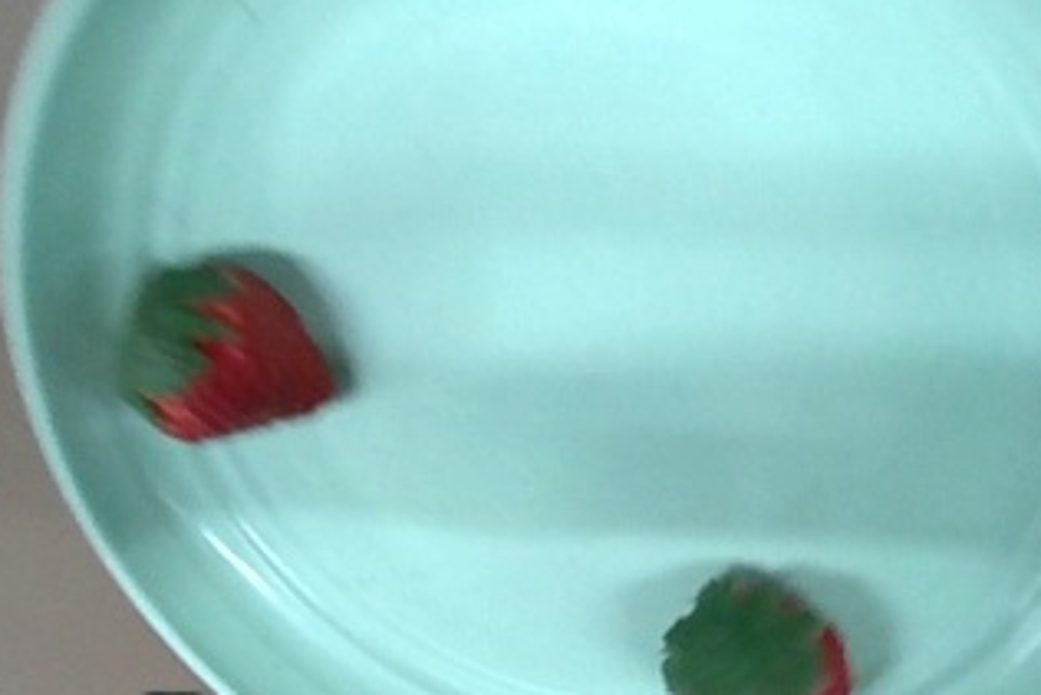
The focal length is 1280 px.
> If the red strawberry near (222, 357) must leave the photo by the nearest side, which way does it travel, left or right?
left
> Which would take more copies to span the length of a table: the red strawberry near (222, 357) or the plate near (742, 199)?
the red strawberry
> Would a sleeve tailored to the plate near (742, 199) be too loose on the red strawberry near (222, 357)?
yes
